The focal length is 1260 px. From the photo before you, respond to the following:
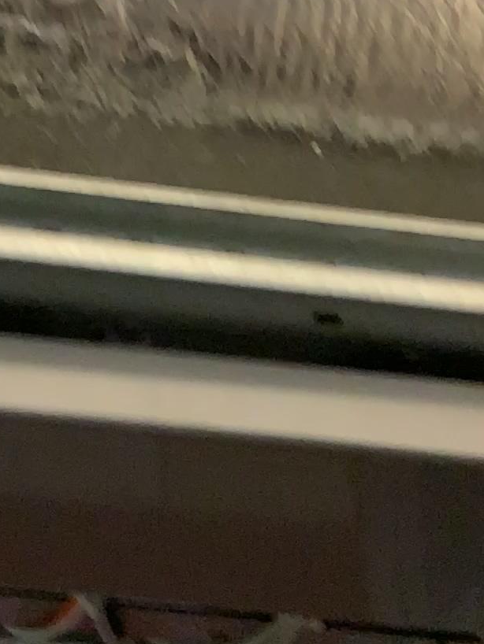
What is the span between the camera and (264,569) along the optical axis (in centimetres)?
73

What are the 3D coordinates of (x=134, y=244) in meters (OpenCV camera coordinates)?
(-0.06, -0.04, 0.65)

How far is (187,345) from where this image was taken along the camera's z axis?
2.20 ft

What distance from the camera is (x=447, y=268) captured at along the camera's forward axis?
67cm

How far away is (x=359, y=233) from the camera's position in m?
0.69

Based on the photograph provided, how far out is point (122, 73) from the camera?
77 centimetres

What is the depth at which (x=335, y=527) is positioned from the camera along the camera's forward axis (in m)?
0.70

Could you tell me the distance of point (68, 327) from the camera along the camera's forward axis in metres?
0.65

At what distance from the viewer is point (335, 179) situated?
73 centimetres

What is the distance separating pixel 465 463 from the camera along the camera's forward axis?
658mm

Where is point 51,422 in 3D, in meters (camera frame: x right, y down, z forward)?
(-0.10, 0.05, 0.63)
